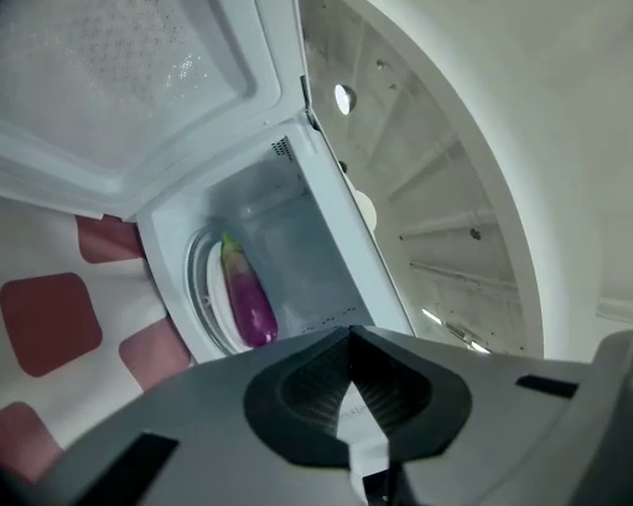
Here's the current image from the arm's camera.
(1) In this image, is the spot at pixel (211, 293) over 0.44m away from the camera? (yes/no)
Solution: no
